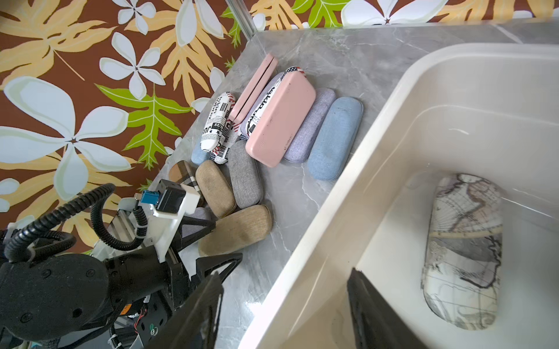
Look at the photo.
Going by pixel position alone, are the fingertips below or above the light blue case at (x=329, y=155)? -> below
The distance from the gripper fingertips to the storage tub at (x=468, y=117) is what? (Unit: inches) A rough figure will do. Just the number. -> 9
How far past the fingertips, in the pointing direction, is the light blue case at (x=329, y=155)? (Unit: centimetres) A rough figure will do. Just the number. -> 26
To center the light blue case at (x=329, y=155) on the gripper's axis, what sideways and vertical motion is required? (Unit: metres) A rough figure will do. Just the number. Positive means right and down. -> [0.09, 0.04]
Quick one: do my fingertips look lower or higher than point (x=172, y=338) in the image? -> higher
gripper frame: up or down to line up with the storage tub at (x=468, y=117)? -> up
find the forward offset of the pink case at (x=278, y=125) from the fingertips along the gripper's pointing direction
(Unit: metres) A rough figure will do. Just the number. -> 0.29
